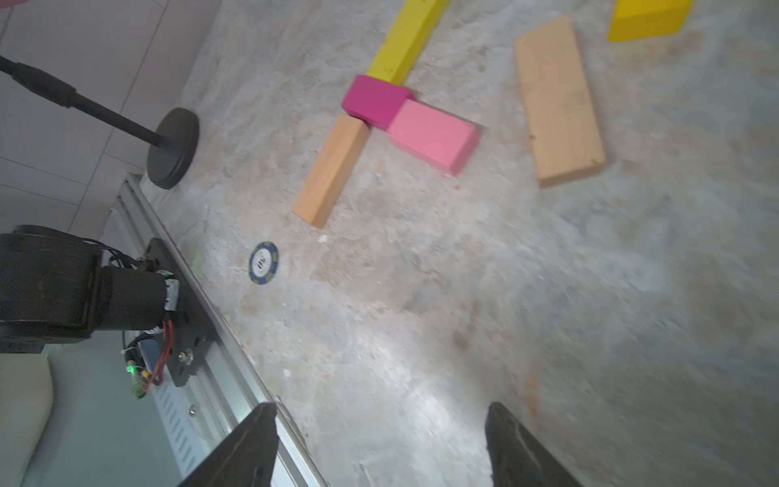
[request] how much do we shift the wrist sideways to center the fingers on the wooden block at 569,156
Give it in centimeters.
[reply] 10.0 right
[request] In 3D, how far are the fingertips from the yellow bar at 415,22 in centimeters? Leave out the unit.
[reply] 25.3
[request] With depth held fixed, what translation aligns the gripper with the pink block at 374,98 in centimeters?
[reply] 0.5 left and 9.6 up
[request] wrist camera vertical offset from the gripper axis to the wooden block at 569,156
Give it in centimeters.
[reply] 6.8 up
